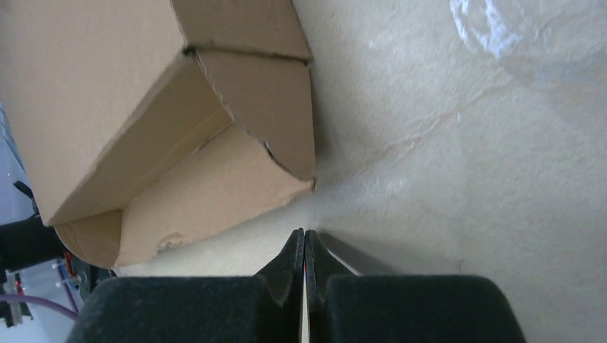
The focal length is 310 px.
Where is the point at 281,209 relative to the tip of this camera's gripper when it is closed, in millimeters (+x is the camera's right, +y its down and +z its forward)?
(-13, -8, 21)

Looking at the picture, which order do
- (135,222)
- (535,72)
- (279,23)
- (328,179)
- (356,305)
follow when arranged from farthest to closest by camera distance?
1. (135,222)
2. (328,179)
3. (279,23)
4. (535,72)
5. (356,305)

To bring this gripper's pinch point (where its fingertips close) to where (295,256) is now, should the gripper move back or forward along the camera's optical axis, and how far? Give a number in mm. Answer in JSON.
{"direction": "back", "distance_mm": 41}

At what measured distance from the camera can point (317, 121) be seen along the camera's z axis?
0.469ft

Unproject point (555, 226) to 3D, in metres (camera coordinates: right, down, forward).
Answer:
(0.077, 0.016, 0.096)

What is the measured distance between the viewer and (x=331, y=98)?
5.36 inches

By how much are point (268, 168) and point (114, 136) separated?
2.65 inches

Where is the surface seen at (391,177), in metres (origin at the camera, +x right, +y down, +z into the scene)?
(0.033, 0.001, 0.126)

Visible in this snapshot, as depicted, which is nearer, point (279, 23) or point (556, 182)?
point (556, 182)

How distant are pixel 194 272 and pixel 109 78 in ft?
0.543

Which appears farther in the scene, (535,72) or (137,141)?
(137,141)

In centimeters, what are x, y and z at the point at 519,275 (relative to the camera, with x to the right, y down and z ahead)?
(7.2, 3.4, 10.5)

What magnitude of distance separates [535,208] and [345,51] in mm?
89

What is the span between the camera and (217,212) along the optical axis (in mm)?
175

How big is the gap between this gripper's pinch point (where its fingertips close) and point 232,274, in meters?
0.097

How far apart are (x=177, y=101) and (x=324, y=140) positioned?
0.063 meters

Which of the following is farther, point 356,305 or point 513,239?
point 513,239

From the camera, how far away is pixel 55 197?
0.690ft

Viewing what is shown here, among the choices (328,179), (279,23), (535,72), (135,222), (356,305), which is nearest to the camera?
(356,305)

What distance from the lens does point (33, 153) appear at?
222mm

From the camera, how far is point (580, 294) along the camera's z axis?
0.314ft

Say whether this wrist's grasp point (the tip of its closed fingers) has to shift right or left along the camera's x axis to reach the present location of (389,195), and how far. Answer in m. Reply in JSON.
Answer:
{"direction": "right", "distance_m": 0.035}

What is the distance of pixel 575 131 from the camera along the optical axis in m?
0.089

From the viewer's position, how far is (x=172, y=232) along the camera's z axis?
210 millimetres

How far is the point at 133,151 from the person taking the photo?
0.153 meters

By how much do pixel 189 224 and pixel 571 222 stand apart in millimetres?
186

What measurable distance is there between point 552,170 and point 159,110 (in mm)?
137
